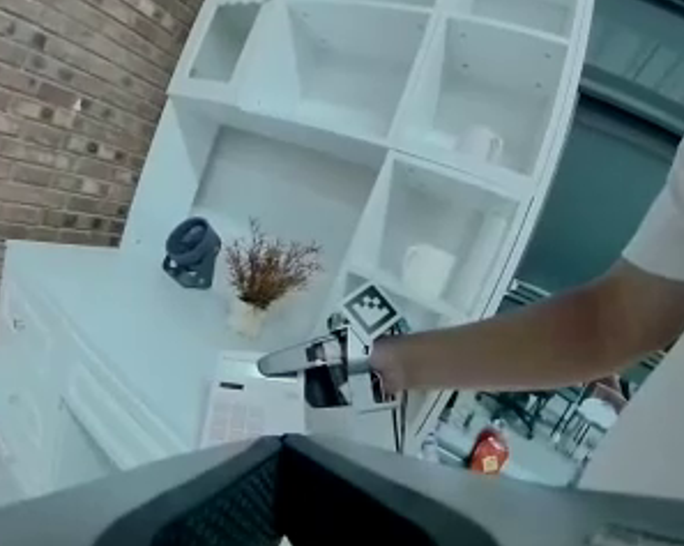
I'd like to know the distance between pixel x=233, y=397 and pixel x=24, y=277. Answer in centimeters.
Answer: roughly 60.7 cm
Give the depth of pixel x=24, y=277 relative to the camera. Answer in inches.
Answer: roughly 22.4 in
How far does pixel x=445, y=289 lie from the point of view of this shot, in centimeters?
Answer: roughly 73.3 cm
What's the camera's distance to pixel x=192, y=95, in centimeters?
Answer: roughly 84.9 cm
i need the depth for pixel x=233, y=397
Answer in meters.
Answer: roughly 0.406 m
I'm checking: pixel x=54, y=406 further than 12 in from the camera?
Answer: yes
